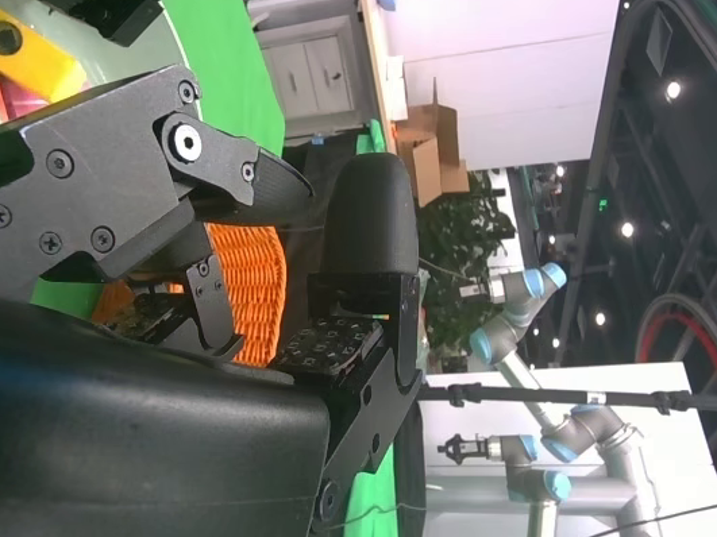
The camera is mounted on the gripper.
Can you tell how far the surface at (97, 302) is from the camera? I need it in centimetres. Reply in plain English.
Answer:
Its depth is about 38.3 cm.
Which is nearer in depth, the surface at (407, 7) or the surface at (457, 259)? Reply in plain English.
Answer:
The surface at (407, 7).
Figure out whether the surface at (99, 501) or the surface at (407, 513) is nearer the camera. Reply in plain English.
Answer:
Should be the surface at (99, 501).
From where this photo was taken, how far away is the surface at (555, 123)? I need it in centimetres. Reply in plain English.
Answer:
It's about 281.6 cm away.
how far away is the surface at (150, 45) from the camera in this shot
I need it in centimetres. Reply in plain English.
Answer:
36.1 cm.
